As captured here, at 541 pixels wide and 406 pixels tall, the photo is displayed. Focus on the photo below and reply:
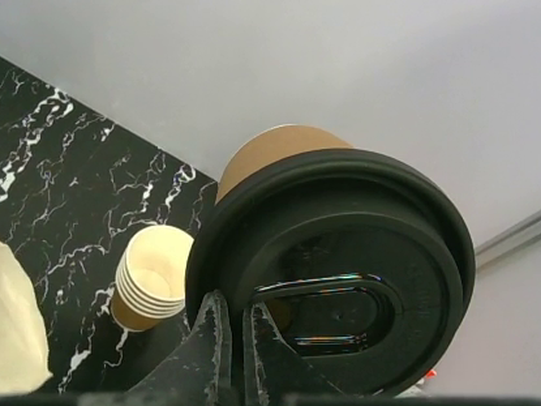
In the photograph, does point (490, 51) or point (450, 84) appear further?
point (450, 84)

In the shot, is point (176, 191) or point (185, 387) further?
point (176, 191)

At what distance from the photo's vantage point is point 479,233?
0.739 meters

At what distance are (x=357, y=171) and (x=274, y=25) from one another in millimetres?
498

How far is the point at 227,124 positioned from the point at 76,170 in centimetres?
22.0

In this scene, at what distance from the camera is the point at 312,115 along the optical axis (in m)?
0.675

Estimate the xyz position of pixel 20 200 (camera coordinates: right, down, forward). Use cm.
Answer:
(-32.1, -0.4, 63.9)

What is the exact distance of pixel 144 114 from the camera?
0.752 meters

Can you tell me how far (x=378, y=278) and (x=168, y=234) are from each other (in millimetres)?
427

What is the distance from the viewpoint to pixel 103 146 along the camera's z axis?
2.439 ft

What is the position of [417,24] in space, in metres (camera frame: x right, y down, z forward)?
(0.153, -0.186, 0.555)

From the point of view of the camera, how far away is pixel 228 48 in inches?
25.06

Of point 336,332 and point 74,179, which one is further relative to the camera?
point 74,179

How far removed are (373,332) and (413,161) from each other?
56.0 centimetres

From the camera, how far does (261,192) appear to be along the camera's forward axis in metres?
0.139

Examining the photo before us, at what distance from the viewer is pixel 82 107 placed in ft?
2.504

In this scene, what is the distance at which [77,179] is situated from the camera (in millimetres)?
694
